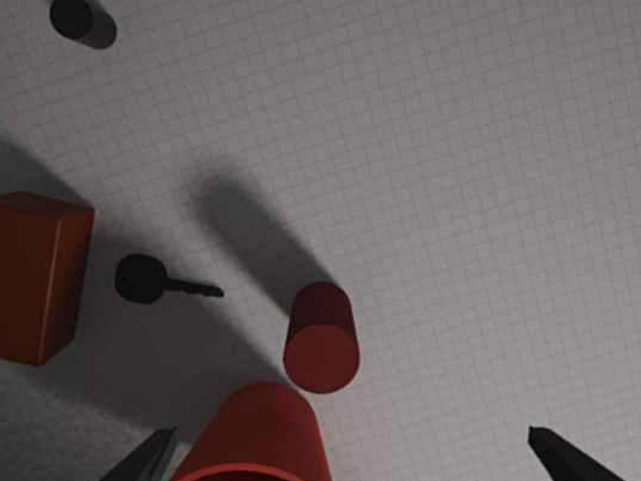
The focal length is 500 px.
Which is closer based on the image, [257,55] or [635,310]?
[257,55]

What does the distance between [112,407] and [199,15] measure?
220 millimetres

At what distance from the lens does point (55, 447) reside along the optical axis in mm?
297

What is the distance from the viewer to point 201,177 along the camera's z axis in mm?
266

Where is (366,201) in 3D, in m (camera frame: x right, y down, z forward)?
(0.025, -0.021, 0.268)

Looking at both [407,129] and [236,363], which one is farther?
[236,363]

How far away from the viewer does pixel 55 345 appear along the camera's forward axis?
0.260 metres

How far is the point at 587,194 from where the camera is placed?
267 millimetres

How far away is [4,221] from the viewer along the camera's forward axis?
0.233 m

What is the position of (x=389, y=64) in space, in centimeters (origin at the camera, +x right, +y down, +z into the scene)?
(3.5, -8.9, 25.4)

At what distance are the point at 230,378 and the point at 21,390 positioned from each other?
0.120m

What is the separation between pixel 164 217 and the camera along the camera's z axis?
27.0cm

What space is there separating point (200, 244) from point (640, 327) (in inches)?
9.99

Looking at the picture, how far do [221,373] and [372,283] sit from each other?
0.101m

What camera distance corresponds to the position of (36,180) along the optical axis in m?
0.266

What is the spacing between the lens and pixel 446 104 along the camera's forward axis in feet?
0.846
